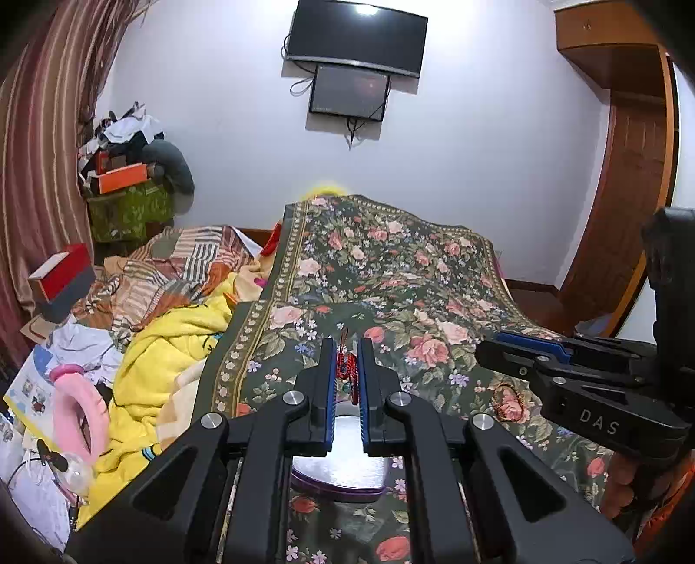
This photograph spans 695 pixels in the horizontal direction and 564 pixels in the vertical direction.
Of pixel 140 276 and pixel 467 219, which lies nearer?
pixel 140 276

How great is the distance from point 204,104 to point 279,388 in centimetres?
163.2

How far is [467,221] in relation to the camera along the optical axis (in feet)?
5.403

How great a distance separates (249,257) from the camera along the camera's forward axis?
94.4cm

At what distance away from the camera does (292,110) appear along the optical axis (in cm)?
124.1

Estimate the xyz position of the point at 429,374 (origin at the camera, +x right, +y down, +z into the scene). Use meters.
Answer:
(0.103, 0.120, 0.312)

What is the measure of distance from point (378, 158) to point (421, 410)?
1.543 meters

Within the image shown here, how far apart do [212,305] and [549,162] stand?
217.0 centimetres

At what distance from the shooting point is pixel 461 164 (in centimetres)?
143.9

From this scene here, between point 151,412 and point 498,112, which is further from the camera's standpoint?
point 498,112

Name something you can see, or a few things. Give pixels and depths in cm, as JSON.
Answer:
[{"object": "round silver tin", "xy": [343, 460], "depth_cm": 19.2}]

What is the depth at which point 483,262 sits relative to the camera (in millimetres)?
850

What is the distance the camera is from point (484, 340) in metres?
0.148

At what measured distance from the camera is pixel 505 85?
114.1 centimetres

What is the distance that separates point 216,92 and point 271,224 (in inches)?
36.26

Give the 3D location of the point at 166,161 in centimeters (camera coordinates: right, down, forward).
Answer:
(-99.6, -64.7, 110.8)

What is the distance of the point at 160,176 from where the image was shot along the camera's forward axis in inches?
44.98

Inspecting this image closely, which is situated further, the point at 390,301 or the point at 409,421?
the point at 390,301
